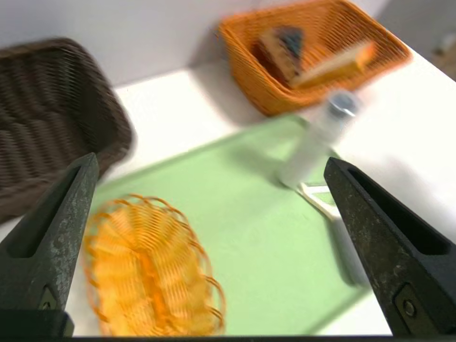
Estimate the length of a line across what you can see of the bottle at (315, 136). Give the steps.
Real span ~ 3.2 cm
Opposite edges: (307, 131), (330, 147)
Span in the image = sqrt((330 - 307)**2 + (147 - 131)**2) = 28 px
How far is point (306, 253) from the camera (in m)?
0.383
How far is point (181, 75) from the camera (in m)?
0.535
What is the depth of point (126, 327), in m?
0.290
